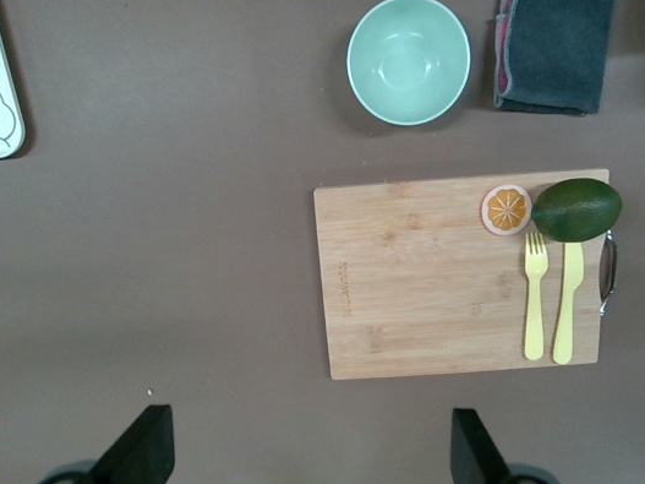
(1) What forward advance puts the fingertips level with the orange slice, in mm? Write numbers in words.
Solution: Three hundred seventy-three millimetres.
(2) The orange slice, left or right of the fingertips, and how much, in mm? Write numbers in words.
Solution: Right: one hundred ninety-two millimetres.
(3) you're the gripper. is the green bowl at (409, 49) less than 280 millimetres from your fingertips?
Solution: No.
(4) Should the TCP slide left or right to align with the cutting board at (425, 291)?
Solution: Right.
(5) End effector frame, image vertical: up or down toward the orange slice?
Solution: Up.
